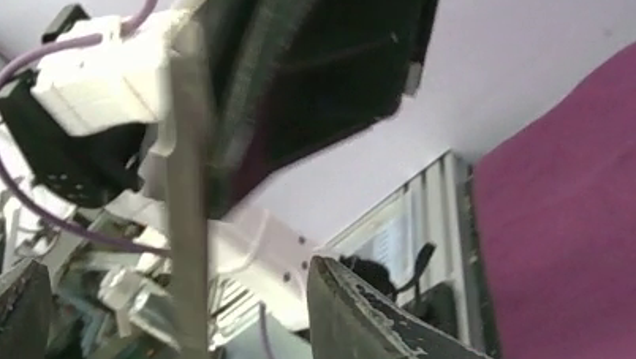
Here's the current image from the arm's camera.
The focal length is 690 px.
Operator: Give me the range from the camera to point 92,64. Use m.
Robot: approximately 0.40 meters
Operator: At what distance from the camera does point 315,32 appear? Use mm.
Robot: approximately 166 millimeters
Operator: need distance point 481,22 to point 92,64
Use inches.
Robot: approximately 19 inches
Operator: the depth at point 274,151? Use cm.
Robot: approximately 16 centimeters
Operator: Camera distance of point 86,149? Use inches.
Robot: approximately 18 inches
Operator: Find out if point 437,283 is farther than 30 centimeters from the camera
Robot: yep
